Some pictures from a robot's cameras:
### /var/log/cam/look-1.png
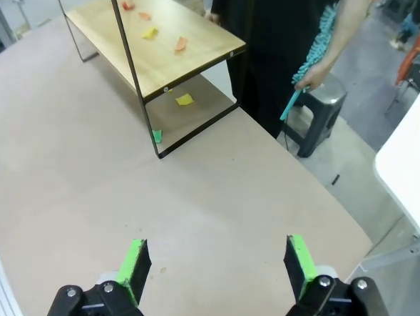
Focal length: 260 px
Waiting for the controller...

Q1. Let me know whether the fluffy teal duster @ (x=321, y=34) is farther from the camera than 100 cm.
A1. No.

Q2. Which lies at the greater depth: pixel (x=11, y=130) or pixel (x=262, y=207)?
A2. Pixel (x=11, y=130).

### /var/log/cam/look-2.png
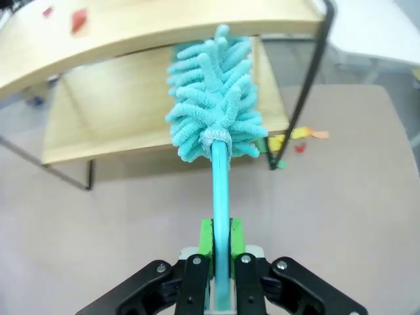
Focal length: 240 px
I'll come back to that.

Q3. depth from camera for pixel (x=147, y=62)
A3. 38.1 cm.

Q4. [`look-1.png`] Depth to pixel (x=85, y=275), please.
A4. 36.6 cm.

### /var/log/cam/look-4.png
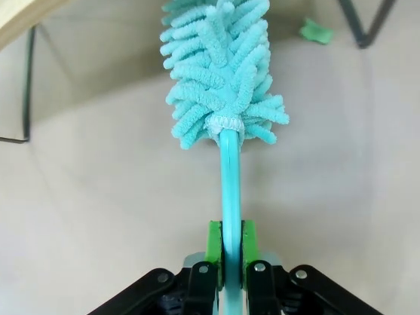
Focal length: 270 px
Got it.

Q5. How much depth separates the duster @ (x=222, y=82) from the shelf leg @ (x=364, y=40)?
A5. 6.6 cm.

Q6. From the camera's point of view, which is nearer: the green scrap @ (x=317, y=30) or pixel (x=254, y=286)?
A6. Pixel (x=254, y=286).

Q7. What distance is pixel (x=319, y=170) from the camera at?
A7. 21.2 cm.

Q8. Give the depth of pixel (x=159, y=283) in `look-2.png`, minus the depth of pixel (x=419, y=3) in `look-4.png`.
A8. -9.1 cm.

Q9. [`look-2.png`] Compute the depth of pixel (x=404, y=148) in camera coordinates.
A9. 45.0 cm.

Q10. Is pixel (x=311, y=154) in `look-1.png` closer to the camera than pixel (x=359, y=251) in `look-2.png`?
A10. No.

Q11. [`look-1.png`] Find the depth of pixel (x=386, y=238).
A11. 117.9 cm.

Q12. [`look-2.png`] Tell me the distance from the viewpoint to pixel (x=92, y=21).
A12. 16.8 cm.

